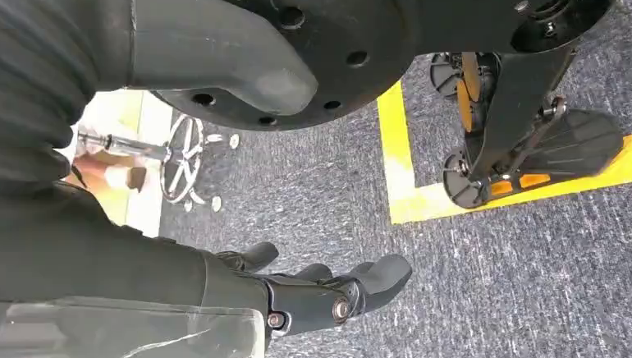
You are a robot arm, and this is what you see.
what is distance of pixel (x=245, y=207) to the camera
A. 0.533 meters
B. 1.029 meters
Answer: B. 1.029 meters
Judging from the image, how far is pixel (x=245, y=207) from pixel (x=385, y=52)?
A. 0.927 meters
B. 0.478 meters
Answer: A. 0.927 meters
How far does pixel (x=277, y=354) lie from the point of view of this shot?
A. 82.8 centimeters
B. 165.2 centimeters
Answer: A. 82.8 centimeters
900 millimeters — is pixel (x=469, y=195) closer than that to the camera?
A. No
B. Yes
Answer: B. Yes
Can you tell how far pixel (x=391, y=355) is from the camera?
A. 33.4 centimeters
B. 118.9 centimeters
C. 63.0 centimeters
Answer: C. 63.0 centimeters
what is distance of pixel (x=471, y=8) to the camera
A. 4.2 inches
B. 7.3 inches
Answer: B. 7.3 inches
